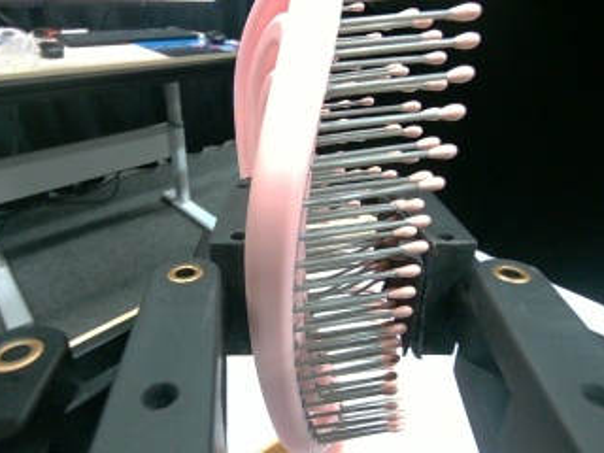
nearer the camera? the surface at (23,284) or the brush seen at (285,234)
the brush seen at (285,234)

I'm trying to figure out how much farther back the surface at (17,144) is than the surface at (76,295). Any idea (cm)?
about 20.3 cm

